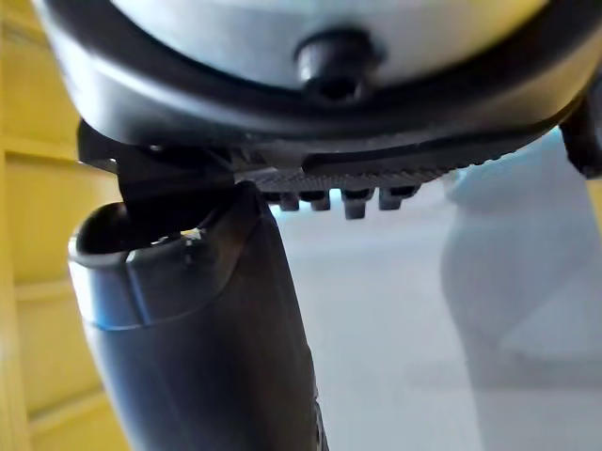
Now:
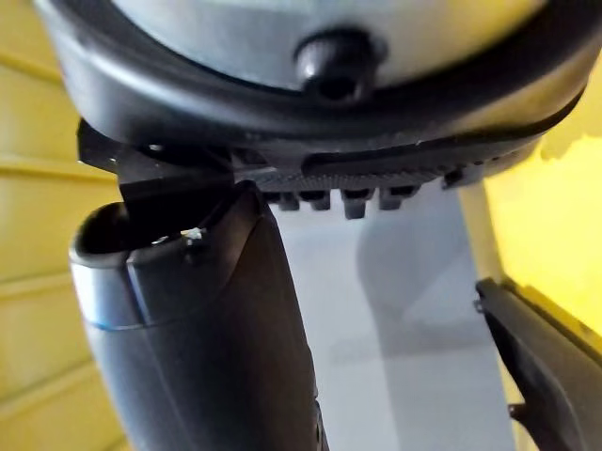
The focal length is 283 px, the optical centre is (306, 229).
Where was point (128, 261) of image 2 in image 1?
on the gripper
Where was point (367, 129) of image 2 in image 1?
on the gripper
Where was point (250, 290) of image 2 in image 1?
on the gripper
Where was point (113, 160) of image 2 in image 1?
on the gripper
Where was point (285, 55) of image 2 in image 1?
moved
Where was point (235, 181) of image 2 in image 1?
on the gripper
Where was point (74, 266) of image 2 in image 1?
on the gripper
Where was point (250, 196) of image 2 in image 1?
on the gripper
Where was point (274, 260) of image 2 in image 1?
on the gripper
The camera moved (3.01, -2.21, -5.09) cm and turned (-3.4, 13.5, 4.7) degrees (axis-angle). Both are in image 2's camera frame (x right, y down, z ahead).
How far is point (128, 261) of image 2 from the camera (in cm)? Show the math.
Same point in image 1: it moves with the camera, so can't triangulate
Depth ≈ 5.0 cm
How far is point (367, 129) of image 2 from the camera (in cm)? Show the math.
Same point in image 1: it moves with the camera, so can't triangulate
Depth ≈ 5.0 cm
